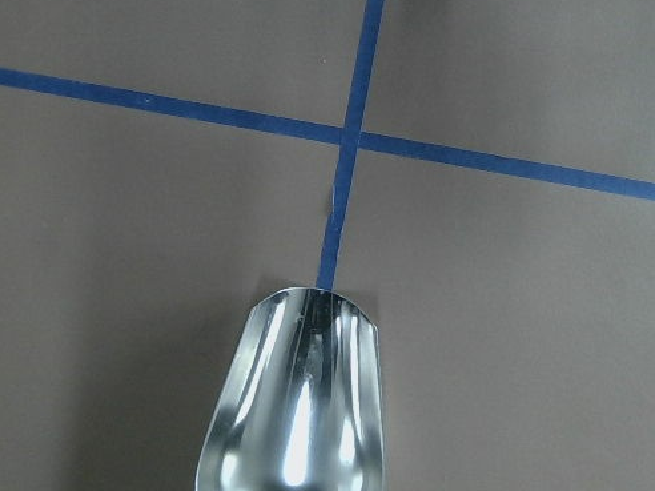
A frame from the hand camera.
(1) I want to know how far the spot at (89, 222) is from the camera.
Solution: I'd say 35.5 cm.
(2) depth from camera for the spot at (589, 52)
Solution: Close to 35.3 cm.
(3) Report the depth value at the spot at (95, 51).
Solution: It's roughly 35.0 cm from the lens.
(4) Tell me the distance between the camera and the spot at (595, 185).
Solution: The depth is 35.6 cm.
(5) Taking 80 cm as the threshold, is the spot at (293, 160) beyond it from the camera? (Y/N)
Solution: N
(6) The spot at (242, 81) from the spot at (95, 51), distance?
Solution: Best guess: 8.6 cm.
